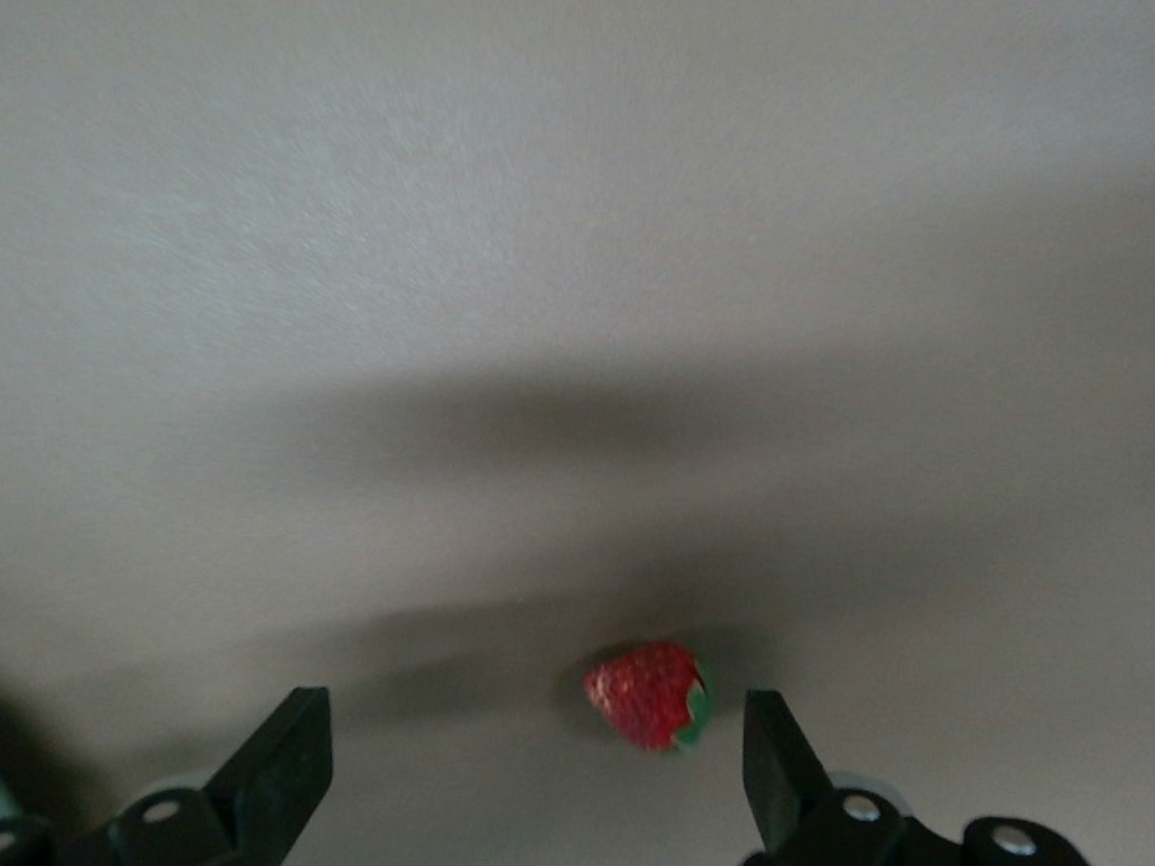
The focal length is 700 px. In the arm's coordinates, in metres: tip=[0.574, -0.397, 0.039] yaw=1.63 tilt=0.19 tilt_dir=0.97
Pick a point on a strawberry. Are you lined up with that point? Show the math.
Strawberry: pixel (648, 695)
Spot straight below the gripper: (525, 615)
Gap right in the image ≈ 0.034 m
Gap up in the image ≈ -0.020 m
Image right, in the arm's axes = (cos(yaw), sin(yaw)) = (cos(1.63), sin(1.63)) = (-0.059, 0.998)
Image up, in the arm's axes = (-sin(yaw), cos(yaw)) = (-0.998, -0.059)
Move = gap right × image right + gap up × image up = 0.034 × (-0.059, 0.998) + (-0.020) × (-0.998, -0.059) = (0.018, 0.035) m
Target = tip + move = (0.574, -0.397) + (0.018, 0.035) = (0.592, -0.362) m
Length of the move = √(0.018² + 0.035²) = 0.039 m
Lined up (within 0.02 m)? 0.039 ≥ 0.02, so no
